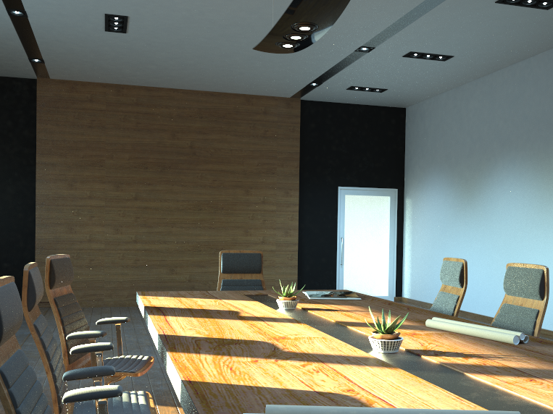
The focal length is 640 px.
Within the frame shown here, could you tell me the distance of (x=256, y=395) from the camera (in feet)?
6.20

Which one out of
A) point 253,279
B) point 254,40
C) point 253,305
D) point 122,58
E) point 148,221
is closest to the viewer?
point 253,305

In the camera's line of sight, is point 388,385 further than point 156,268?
No

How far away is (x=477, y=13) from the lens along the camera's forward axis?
23.2ft

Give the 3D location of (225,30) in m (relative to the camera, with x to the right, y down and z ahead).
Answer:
(-0.61, -2.12, 7.88)

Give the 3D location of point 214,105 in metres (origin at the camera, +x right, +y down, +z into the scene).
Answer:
(-1.06, -1.76, 11.28)

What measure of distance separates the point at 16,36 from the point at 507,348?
7.59 m

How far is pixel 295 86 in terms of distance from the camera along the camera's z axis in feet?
35.3

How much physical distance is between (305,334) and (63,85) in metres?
8.80

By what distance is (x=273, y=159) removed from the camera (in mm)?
11516

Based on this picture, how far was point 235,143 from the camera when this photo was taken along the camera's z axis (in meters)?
11.3

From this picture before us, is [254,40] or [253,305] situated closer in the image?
[253,305]

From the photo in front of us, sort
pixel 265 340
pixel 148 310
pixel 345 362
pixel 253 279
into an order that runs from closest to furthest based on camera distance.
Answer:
pixel 345 362 < pixel 265 340 < pixel 148 310 < pixel 253 279

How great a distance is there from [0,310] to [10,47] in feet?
25.7

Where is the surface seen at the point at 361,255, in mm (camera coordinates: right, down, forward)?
(1596, 908, 12016)

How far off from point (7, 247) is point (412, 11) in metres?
7.26

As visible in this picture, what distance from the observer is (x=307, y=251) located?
1172 centimetres

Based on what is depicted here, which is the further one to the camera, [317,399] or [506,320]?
[506,320]

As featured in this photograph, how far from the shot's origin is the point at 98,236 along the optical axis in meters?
10.7

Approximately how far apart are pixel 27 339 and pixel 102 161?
4023mm

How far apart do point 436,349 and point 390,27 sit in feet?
18.7

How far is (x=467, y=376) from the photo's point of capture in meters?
2.20

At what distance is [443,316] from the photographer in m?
3.81
